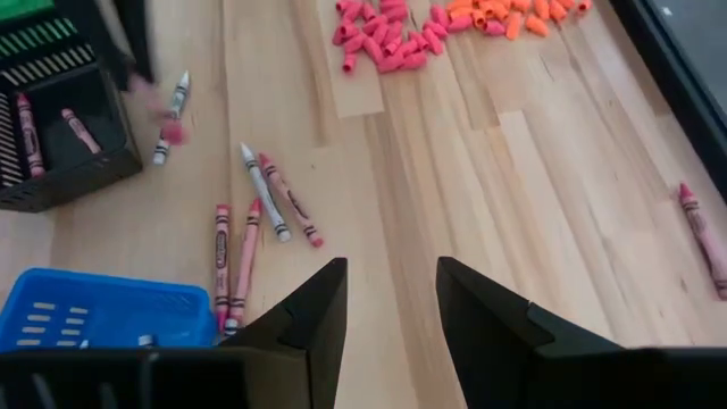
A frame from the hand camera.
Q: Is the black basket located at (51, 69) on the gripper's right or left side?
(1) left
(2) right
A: (1)
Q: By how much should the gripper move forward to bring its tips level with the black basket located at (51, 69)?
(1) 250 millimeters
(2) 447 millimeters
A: (1)
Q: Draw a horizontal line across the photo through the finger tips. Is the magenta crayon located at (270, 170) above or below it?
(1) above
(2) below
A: (1)
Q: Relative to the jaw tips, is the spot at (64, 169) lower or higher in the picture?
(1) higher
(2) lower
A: (1)
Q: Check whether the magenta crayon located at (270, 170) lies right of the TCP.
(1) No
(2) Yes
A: (1)
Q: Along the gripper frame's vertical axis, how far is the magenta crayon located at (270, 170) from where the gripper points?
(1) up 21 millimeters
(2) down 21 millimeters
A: (2)
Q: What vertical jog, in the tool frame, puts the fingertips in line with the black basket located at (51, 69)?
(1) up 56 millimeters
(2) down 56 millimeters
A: (1)
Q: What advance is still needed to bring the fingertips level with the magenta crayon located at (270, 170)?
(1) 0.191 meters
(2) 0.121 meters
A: (1)
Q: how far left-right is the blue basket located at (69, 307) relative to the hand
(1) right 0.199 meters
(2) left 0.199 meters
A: (2)
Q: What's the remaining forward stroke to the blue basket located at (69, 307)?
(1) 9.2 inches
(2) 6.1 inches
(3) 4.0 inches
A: (3)
